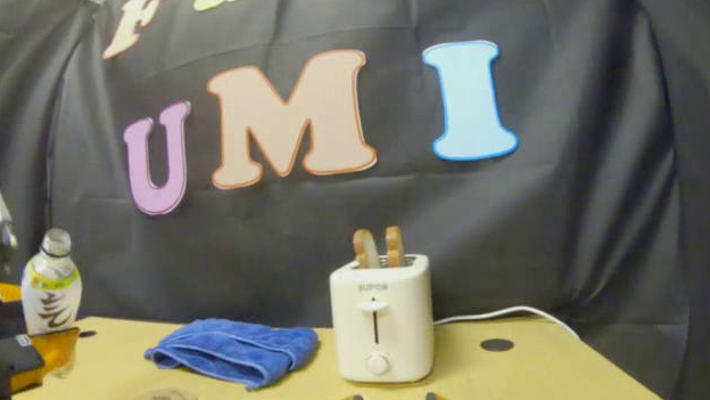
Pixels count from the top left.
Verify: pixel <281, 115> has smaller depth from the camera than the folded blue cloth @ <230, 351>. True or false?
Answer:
False
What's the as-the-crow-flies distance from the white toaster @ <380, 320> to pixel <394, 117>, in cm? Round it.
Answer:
52 cm
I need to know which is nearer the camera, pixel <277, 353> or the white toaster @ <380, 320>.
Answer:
The white toaster @ <380, 320>
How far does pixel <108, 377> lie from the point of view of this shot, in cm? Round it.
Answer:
44 cm
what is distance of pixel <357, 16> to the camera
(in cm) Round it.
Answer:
84 cm
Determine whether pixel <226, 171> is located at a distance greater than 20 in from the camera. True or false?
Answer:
True
